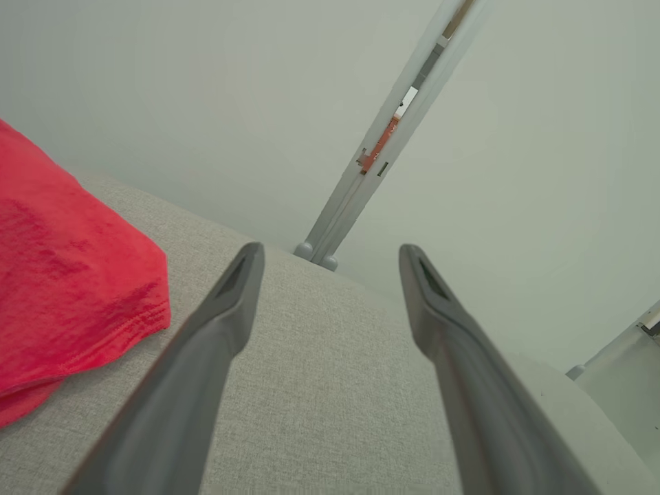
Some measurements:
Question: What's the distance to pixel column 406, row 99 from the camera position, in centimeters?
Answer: 65.9

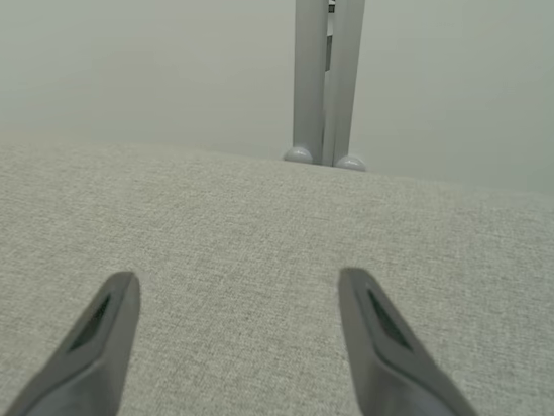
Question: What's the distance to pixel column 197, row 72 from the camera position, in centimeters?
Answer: 66.3

